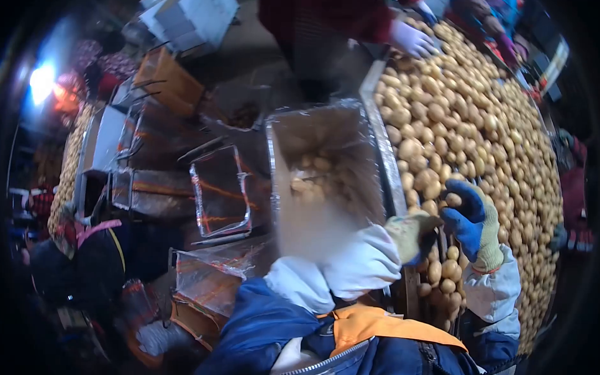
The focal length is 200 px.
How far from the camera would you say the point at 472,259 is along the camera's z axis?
0.19 metres

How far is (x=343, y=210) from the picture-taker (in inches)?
25.38

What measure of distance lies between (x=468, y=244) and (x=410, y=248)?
0.11 meters

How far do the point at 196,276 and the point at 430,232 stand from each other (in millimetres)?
833

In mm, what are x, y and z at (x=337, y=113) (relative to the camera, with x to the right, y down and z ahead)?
(94, -184, 463)

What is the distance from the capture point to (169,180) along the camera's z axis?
927 mm

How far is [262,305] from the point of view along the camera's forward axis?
0.23 meters

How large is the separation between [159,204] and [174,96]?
0.61 meters

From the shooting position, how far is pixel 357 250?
0.953 feet

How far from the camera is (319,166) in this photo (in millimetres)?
691

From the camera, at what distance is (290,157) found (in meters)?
0.64

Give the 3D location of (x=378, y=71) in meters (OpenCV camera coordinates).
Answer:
(0.210, -0.312, 0.430)

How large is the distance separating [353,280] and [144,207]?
0.94 meters

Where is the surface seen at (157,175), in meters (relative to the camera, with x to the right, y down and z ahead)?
(-0.770, -0.062, 0.857)

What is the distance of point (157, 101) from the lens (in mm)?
805

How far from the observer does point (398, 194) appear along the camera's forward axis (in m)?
0.38
